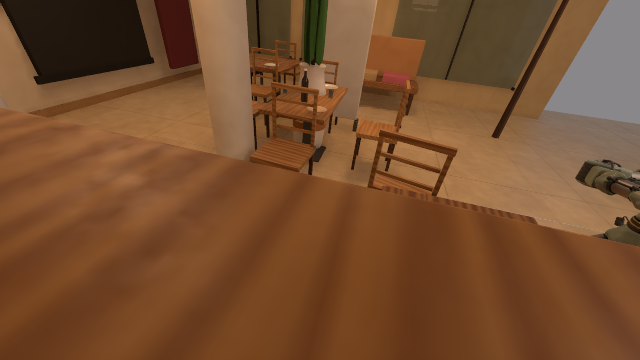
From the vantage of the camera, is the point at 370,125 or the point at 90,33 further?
the point at 90,33

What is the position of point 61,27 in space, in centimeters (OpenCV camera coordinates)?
(-350.4, -206.7, 340.2)

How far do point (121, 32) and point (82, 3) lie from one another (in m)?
0.60

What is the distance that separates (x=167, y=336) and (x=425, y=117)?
5.50 m

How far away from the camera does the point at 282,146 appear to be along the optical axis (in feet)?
7.84

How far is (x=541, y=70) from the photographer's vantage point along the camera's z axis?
5.08 m

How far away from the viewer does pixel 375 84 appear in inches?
189.57

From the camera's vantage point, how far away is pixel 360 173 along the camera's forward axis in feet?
9.97

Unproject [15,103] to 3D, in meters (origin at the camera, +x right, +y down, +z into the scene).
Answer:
(-3.908, -0.982, 3.221)

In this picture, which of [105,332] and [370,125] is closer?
[105,332]

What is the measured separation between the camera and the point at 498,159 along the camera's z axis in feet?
12.12

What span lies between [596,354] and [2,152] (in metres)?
0.43

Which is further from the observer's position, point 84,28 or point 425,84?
point 425,84

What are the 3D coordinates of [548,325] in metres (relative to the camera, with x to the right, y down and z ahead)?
(0.118, 0.075, 0.130)

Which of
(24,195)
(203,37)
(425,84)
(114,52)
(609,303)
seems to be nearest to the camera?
(609,303)

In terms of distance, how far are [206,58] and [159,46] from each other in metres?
4.12

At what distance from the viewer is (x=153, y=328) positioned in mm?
113

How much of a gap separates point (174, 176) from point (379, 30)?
20.624 ft

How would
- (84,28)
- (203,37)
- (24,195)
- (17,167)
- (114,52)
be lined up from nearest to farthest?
(24,195) → (17,167) → (203,37) → (84,28) → (114,52)

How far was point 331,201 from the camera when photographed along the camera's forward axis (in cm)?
19.8

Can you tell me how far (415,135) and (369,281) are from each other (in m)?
4.40

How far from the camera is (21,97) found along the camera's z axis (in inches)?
128.48

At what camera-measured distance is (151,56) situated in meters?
4.92
